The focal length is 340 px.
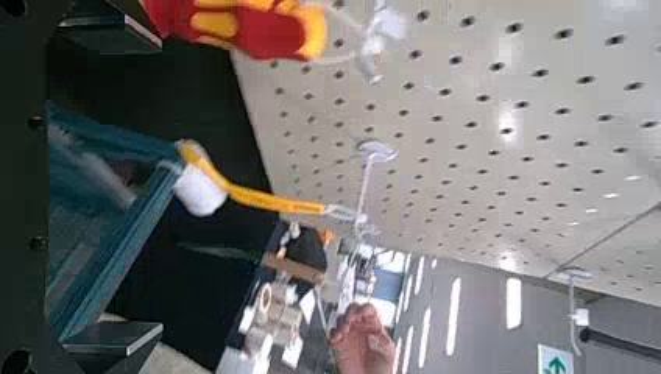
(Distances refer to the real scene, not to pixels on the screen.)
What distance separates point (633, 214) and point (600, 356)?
2.590 meters

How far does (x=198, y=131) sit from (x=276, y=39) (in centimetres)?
30.1

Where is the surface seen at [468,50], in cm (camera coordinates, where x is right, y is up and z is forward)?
(9.4, 9.8, 23.4)

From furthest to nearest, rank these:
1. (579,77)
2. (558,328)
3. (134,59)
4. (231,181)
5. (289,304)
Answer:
(558,328) → (289,304) → (231,181) → (134,59) → (579,77)

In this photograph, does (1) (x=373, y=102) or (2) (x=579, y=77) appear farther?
(1) (x=373, y=102)

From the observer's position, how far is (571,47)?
0.213 m

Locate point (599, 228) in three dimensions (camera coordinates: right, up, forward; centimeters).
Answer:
(28.2, -4.0, 35.5)

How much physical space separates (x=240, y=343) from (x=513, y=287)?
242.4cm

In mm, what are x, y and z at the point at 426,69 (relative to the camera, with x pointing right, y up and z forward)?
(71, 92, 255)

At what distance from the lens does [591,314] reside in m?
2.479

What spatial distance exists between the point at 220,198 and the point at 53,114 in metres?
0.154

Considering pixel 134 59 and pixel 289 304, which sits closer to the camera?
pixel 134 59

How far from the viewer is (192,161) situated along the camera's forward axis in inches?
11.75

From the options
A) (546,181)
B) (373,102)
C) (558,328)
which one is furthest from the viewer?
(558,328)

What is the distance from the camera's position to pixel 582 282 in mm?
455

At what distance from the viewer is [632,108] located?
0.235 m

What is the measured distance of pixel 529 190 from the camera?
0.334 meters

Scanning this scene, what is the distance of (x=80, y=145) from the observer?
0.281 meters

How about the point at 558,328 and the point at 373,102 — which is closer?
the point at 373,102

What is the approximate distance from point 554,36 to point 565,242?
275 millimetres

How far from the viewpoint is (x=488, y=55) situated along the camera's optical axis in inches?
9.13

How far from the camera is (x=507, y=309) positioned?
8.990 feet

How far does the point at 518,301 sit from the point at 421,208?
2858 millimetres
